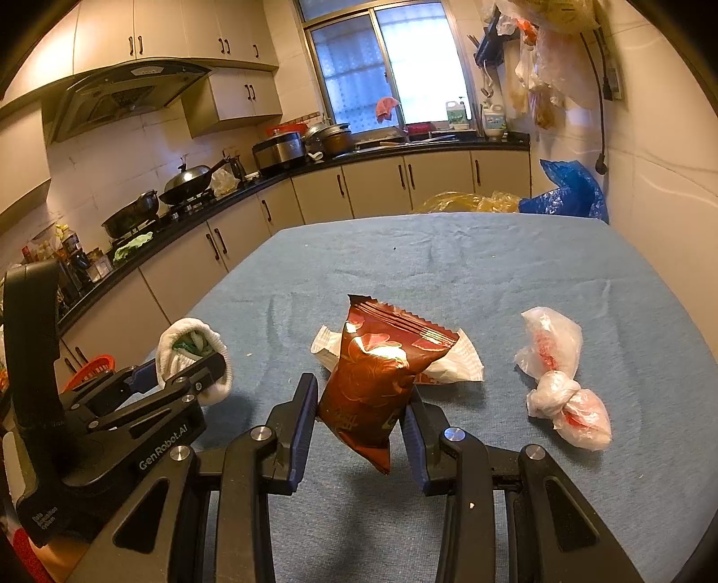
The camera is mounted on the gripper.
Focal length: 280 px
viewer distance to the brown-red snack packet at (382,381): 3.7 in
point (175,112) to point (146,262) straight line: 49.1 in
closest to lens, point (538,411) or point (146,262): point (538,411)
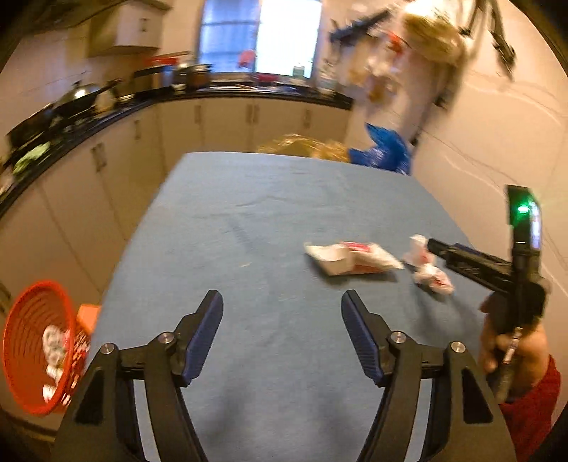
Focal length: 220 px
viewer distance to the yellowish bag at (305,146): 39.4 in
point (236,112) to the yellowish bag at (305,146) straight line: 27.4 in
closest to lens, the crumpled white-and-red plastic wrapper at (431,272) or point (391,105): the crumpled white-and-red plastic wrapper at (431,272)
